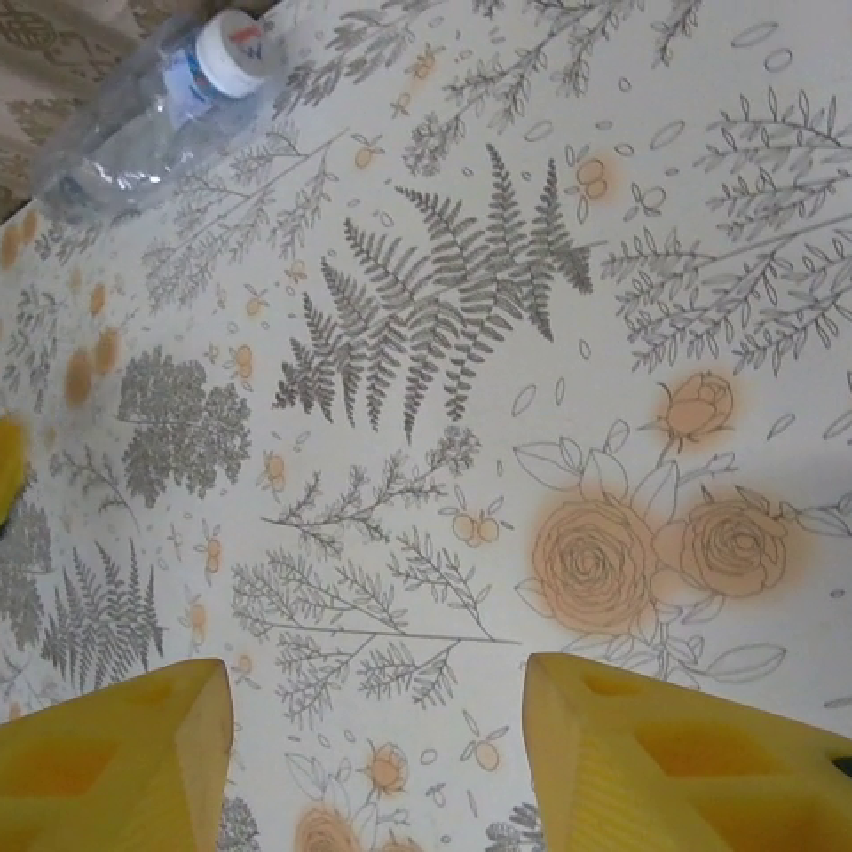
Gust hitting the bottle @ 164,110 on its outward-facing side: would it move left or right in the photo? right
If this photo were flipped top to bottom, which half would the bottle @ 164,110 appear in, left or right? left
